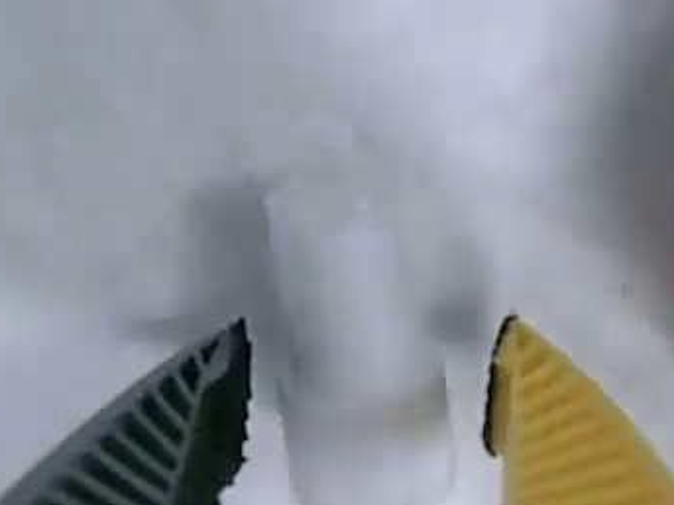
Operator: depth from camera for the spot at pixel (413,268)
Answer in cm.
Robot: 13.3 centimeters
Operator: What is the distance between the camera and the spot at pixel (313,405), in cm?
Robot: 12.3 centimeters
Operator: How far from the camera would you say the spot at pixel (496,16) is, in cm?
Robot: 12.4 centimeters
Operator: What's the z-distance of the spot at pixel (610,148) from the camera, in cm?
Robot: 13.1 centimeters
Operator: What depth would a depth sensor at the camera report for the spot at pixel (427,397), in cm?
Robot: 12.8 centimeters
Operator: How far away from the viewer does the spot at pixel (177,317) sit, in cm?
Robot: 13.2 centimeters
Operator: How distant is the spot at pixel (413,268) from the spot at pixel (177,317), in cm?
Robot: 3.6 centimeters
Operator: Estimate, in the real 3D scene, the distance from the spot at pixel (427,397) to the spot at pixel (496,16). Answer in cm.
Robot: 5.5 centimeters
